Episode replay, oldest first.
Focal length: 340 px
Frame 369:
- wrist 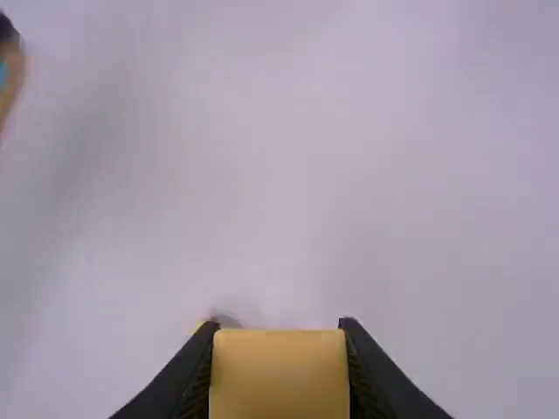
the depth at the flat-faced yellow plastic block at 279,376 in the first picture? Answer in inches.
About 3.2 inches from the camera.
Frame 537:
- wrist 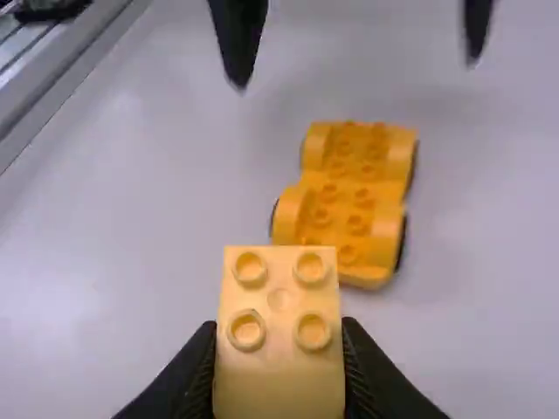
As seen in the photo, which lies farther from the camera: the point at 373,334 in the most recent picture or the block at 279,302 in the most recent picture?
The point at 373,334 in the most recent picture is more distant.
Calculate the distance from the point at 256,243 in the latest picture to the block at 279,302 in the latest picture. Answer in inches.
3.8 inches
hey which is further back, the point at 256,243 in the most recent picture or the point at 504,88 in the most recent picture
The point at 504,88 in the most recent picture sits farther back.
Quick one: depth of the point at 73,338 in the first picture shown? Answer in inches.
Depth: 13.3 inches.
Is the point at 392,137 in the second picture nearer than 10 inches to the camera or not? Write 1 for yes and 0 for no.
1
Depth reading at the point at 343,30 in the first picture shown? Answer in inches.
Around 13.0 inches.
